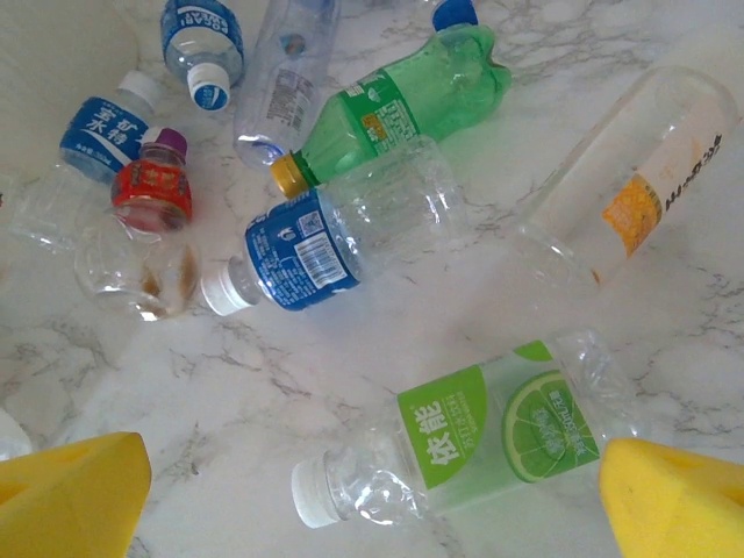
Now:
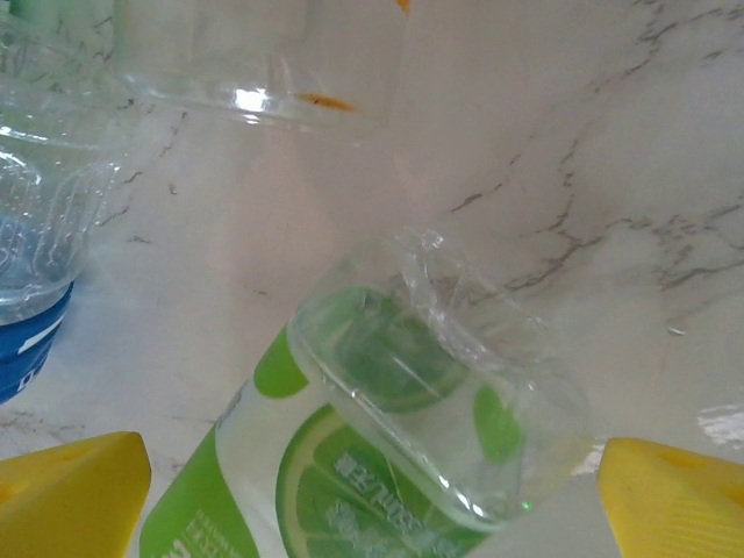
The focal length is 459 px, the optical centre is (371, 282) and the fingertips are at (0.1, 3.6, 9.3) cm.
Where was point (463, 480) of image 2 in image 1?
[604, 421]
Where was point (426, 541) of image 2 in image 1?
[574, 438]
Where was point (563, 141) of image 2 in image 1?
[654, 347]
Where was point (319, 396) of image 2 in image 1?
[555, 366]
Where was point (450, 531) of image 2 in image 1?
[587, 438]
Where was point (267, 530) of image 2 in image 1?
[496, 411]
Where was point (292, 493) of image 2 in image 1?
[519, 399]
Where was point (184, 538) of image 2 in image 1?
[442, 401]
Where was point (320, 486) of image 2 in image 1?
[537, 400]
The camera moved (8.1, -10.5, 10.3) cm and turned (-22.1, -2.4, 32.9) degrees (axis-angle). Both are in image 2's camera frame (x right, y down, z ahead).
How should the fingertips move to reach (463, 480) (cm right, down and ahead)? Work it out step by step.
In image 1: (604, 421)
Lens distortion: small
Without the rotation = (604, 421) rotated by (22.1, 2.4, -32.9) degrees = (621, 91)
Parallax in y = 91 - 480 = -389 px
Pixels from centre = 91 - 282 = -191 px
Depth = (focal length * move down - pixels from centre * move ahead) / parallax = (459 * (-10.5) - (-191) * 10.3) / (-389) = (-4819.5 - (-1967.3)) / (-389) = -2852.2 / (-389) = 7.3 cm
Right of the camera = (x - centre x) * depth / focal length = (463 - 371) * 7.3 / 459 = 1.5 cm
Down from the camera = (y - centre y) * depth / focal length = (480 - 282) * 7.3 / 459 = 3.1 cm
Offset = (right, down, depth) - fingertips = (1.5, 3.1, 7.3) - (0.1, 3.6, 9.3) = (1.4, -0.5, -2.0) cm
Between the fingers? maybe
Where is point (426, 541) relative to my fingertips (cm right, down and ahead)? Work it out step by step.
In image 1: (574, 438)
Lens distortion: small
Without the rotation = (574, 438) rotated by (22.1, 2.4, -32.9) degrees = (599, 125)
Parallax in y = 125 - 541 = -416 px
Pixels from centre = 125 - 282 = -157 px
Depth = (focal length * move down - pixels from centre * move ahead) / parallax = (459 * (-10.5) - (-157) * 10.3) / (-416) = (-4819.5 - (-1617.1)) / (-416) = -3202.4 / (-416) = 7.7 cm
Right of the camera = (x - centre x) * depth / focal length = (426 - 371) * 7.7 / 459 = 0.9 cm
Down from the camera = (y - centre y) * depth / focal length = (541 - 282) * 7.7 / 459 = 4.3 cm
Offset = (right, down, depth) - fingertips = (0.9, 4.3, 7.7) - (0.1, 3.6, 9.3) = (0.8, 0.7, -1.6) cm
Between the fingers? yes
